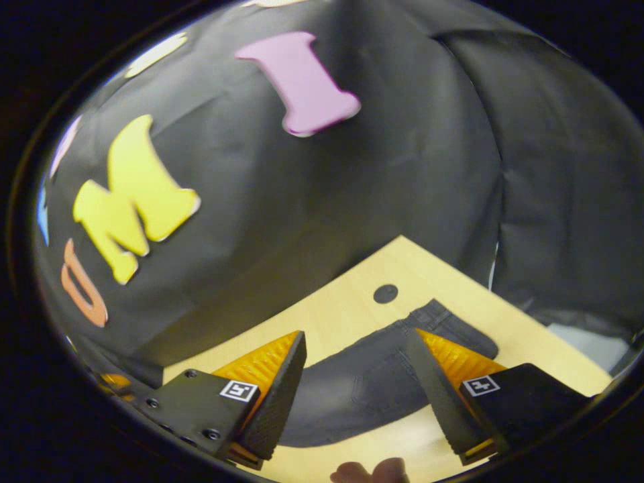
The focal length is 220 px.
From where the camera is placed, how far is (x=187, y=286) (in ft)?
1.33

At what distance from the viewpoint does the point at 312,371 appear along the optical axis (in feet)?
1.08

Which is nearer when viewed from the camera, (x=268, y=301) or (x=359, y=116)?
(x=359, y=116)

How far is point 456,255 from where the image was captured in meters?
0.56

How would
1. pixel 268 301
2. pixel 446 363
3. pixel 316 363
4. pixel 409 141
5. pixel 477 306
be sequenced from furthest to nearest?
pixel 268 301 → pixel 409 141 → pixel 316 363 → pixel 477 306 → pixel 446 363

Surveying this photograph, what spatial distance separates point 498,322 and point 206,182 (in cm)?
56.1

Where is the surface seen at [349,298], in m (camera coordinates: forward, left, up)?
(0.458, -0.059, -0.142)

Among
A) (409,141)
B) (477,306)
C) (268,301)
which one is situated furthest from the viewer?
(268,301)

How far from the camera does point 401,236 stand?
54.4cm

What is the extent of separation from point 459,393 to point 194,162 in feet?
1.50

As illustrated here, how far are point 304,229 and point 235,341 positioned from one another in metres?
0.41

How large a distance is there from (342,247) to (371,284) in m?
0.12

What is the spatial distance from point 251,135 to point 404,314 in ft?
1.50

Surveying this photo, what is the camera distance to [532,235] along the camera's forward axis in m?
0.47

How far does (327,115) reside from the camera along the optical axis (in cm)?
34.3

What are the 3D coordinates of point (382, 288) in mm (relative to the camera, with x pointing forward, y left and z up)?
(431, -126, -114)

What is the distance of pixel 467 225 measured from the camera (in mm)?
516

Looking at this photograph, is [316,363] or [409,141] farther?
[409,141]

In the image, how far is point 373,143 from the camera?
0.40 metres

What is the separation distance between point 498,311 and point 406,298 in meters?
0.18

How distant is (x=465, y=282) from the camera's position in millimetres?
328

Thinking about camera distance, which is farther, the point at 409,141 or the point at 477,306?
the point at 409,141

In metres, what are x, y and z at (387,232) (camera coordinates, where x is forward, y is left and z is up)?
(0.530, -0.166, 0.027)
